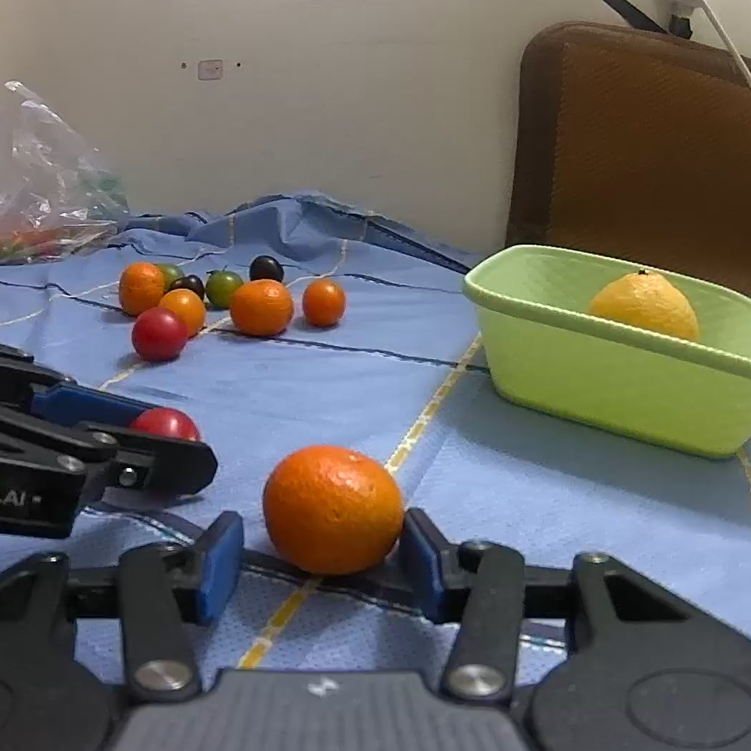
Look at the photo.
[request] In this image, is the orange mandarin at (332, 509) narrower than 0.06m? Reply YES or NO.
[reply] YES
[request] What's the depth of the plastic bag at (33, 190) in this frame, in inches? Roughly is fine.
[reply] 21in
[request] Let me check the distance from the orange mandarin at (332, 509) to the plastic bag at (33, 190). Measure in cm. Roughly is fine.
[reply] 61cm
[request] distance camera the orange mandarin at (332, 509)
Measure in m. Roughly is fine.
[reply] 0.14m
